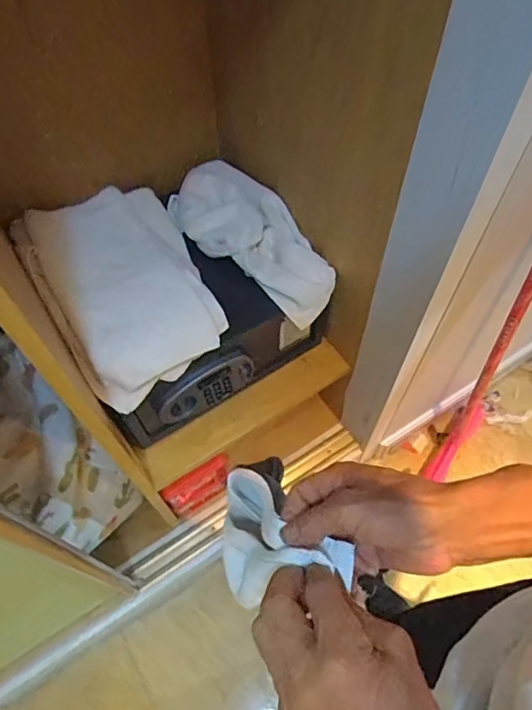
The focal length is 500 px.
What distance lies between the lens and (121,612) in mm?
1051

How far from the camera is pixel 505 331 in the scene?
2.749 feet

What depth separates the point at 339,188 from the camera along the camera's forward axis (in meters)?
0.786

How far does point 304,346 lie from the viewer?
100.4cm

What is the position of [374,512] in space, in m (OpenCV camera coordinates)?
(0.067, 0.098, 0.309)

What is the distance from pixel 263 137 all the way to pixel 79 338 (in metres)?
0.435

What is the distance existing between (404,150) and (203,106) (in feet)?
1.164

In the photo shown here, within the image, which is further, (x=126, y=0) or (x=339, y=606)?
(x=126, y=0)

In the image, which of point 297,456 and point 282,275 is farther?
point 297,456

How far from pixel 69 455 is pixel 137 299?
0.901 ft

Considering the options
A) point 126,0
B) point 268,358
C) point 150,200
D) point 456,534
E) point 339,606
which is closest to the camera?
point 339,606

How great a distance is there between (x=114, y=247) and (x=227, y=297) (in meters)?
0.240

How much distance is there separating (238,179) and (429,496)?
0.747m

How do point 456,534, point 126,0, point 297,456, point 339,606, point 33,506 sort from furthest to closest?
1. point 297,456
2. point 33,506
3. point 126,0
4. point 456,534
5. point 339,606

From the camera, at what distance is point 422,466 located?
1278 millimetres

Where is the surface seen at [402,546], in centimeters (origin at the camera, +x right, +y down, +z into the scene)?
(8.4, 11.8, 30.9)

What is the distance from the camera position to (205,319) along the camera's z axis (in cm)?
74.6

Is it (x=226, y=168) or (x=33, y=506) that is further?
(x=226, y=168)

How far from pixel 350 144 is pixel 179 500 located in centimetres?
70.4

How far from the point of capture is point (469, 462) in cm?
133.4

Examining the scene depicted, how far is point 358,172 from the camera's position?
0.747 m

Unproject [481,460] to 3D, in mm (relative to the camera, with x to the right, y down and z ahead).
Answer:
(578, 283, 1336)

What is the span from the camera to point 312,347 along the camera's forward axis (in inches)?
39.70
